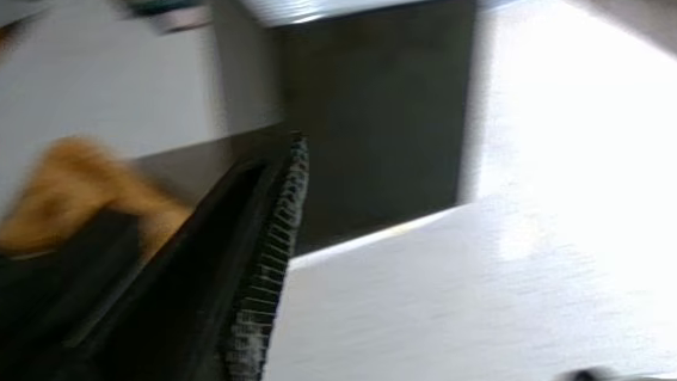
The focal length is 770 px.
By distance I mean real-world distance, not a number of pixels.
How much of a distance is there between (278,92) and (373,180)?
0.292 ft

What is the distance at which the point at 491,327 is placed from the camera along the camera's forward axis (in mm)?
424

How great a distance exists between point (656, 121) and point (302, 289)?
0.35 metres

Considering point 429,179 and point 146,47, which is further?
point 146,47

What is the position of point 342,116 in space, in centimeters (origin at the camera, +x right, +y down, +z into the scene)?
(0.4, -4.4, 45.7)

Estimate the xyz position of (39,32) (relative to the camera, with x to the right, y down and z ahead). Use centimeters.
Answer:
(-28.3, -15.4, 80.7)

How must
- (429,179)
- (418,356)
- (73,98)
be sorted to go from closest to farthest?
1. (418,356)
2. (429,179)
3. (73,98)

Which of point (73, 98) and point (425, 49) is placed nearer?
point (425, 49)

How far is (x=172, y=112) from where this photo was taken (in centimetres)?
66.9

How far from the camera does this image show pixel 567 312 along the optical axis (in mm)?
433

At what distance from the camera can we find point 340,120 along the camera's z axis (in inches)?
18.04

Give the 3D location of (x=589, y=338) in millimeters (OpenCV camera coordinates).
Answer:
(141, 83, 414)

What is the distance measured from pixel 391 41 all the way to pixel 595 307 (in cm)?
19.8

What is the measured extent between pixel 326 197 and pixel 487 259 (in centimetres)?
10.8

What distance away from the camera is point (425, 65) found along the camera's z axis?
462 millimetres

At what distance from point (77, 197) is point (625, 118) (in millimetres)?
419

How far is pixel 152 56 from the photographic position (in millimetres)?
762

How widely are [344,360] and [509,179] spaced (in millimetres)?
207

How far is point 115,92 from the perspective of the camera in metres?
0.70

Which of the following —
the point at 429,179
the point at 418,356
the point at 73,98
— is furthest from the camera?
the point at 73,98

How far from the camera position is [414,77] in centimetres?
46.3

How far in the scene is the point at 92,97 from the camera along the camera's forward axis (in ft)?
2.29

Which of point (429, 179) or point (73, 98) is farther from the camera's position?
point (73, 98)
